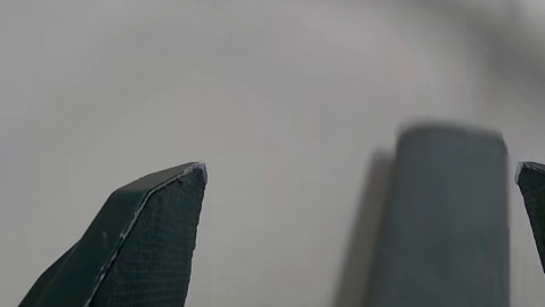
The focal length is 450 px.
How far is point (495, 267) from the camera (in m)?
0.184
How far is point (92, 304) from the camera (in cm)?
5.7
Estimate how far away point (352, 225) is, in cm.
23.1
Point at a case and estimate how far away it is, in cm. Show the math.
Position in the image: (440, 263)
Opposite edges: (369, 267), (509, 267)
Size in the image = 509 - 369 = 140 px
Actual size ~ 5.8 cm
Distance from the camera = focal length * actual size / size in the image = 450 * 5.8 / 140 = 18.6 cm
